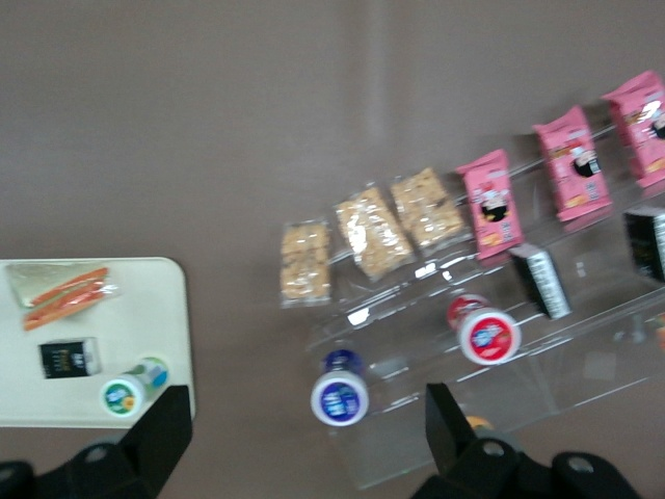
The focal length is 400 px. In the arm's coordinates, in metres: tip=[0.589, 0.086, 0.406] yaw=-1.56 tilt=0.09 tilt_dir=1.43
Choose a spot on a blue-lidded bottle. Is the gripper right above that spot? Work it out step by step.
Blue-lidded bottle: at (339, 396)
Where the gripper would land: (357, 257)
Offset right in the picture ~ -0.013 m
Offset up in the picture ~ -0.125 m
Picture right, in the arm's axes = (cos(yaw), sin(yaw)) = (cos(-1.56), sin(-1.56)) = (0.011, -1.000)
Picture up, in the arm's axes = (-sin(yaw), cos(yaw)) = (1.000, 0.011)
Move = offset right * picture right + offset up * picture up = -0.013 * (0.011, -1.000) + (-0.125) * (1.000, 0.011) = (-0.125, 0.012) m
New position = tip + move = (0.589, 0.086) + (-0.125, 0.012) = (0.464, 0.098) m
Distance to move = sqrt((-0.125)**2 + 0.012**2) = 0.126 m
Lined up (within 0.02 m)? 0.126 >= 0.02, so no
